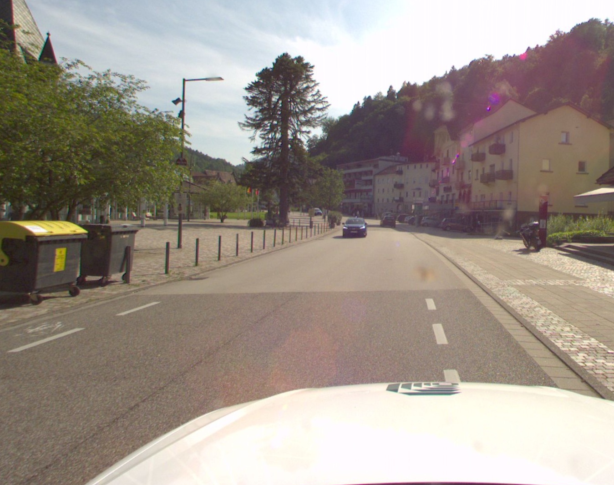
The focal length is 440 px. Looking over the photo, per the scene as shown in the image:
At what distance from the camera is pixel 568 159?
43.4 meters

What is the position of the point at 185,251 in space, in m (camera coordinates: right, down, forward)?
(-4.58, 0.33, 19.64)

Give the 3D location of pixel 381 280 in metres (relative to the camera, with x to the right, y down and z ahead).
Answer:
(1.88, 0.94, 10.80)

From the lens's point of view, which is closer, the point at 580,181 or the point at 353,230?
the point at 353,230

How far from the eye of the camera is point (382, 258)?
16743mm

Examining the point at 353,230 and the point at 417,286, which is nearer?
the point at 417,286

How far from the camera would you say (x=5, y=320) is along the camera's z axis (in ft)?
27.0

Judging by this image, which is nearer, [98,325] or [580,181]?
[98,325]

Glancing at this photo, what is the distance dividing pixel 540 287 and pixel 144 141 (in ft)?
38.2

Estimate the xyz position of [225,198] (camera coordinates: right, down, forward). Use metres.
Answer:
(-8.63, -5.14, 54.33)

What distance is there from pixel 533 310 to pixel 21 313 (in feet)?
27.6

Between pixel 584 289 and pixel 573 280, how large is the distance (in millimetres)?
1229

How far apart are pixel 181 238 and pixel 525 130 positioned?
36.6m

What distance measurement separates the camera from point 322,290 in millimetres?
9794

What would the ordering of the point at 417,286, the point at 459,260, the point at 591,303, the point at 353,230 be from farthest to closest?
the point at 353,230 > the point at 459,260 > the point at 417,286 > the point at 591,303

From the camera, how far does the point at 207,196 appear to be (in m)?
51.9

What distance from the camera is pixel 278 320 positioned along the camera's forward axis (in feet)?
23.4

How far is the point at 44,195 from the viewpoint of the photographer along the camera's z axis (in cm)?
1386

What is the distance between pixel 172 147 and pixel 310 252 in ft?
26.3

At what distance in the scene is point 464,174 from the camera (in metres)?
65.7

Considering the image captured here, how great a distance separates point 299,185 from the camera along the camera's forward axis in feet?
143

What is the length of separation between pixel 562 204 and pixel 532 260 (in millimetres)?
36121

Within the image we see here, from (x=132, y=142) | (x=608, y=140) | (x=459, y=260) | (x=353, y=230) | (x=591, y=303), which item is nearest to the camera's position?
(x=591, y=303)
